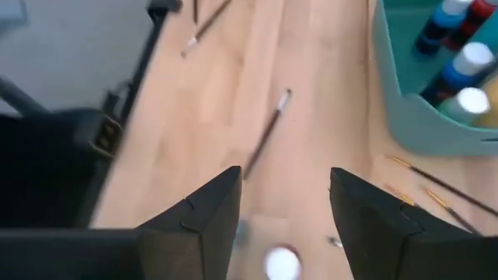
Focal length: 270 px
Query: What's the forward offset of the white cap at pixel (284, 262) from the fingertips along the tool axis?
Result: About 6.6 cm.
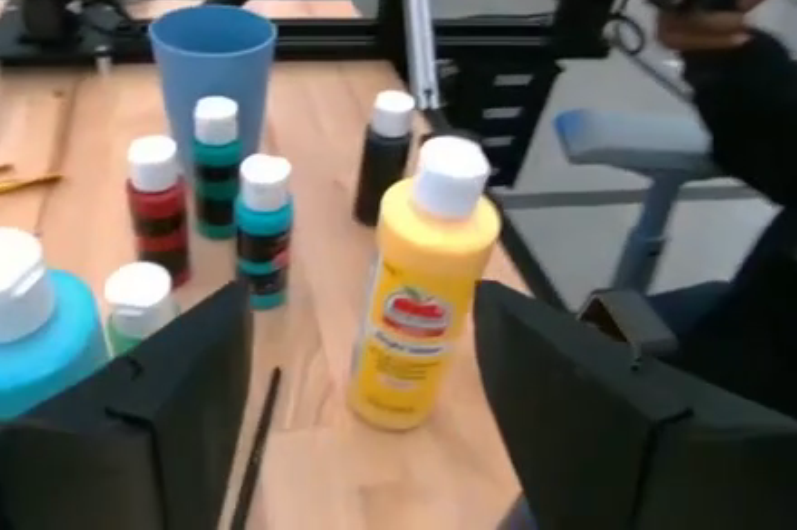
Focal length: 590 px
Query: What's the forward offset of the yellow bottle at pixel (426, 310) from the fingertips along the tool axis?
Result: About 12.3 cm.
